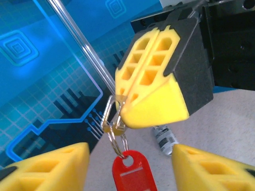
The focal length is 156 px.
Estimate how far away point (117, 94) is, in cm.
10.3
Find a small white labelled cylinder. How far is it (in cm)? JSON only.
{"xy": [165, 138], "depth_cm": 52.5}
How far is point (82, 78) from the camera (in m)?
0.780
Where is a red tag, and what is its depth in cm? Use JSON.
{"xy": [133, 173], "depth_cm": 10.1}
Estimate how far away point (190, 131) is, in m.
0.541
